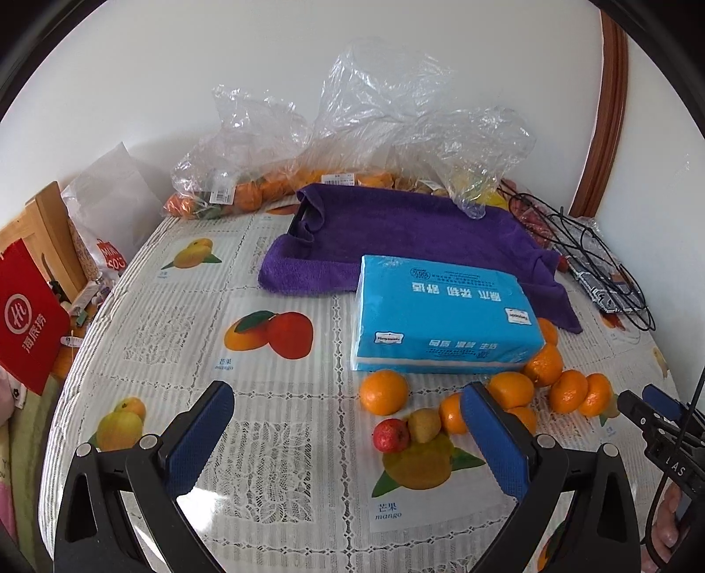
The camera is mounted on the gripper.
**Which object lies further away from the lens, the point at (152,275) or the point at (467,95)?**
point at (467,95)

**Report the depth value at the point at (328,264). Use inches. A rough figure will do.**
10

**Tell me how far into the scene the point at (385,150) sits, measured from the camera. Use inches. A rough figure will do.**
14

